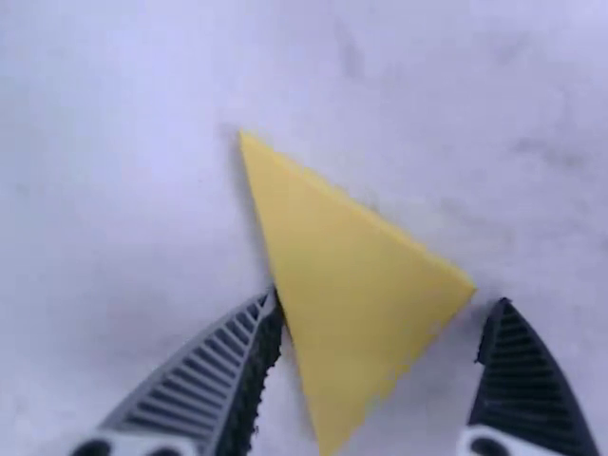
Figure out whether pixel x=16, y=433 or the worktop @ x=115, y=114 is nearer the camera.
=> The worktop @ x=115, y=114
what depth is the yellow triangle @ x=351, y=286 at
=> 12.0 cm
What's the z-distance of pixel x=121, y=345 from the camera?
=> 13.7 cm
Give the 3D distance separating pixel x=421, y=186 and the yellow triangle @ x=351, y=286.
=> 3.4 cm
